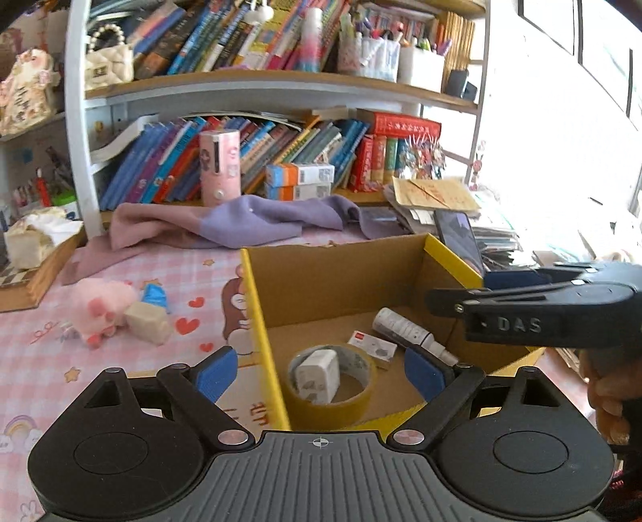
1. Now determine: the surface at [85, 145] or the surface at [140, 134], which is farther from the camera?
That's the surface at [140, 134].
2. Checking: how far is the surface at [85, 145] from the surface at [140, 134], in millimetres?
Estimated: 136 mm.
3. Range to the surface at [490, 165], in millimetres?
I'd estimate 1079 mm.
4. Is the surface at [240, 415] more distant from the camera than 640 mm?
No
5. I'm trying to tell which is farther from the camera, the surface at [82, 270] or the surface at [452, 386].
the surface at [82, 270]
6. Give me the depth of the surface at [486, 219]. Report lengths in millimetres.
It's roughly 563 mm from the lens.
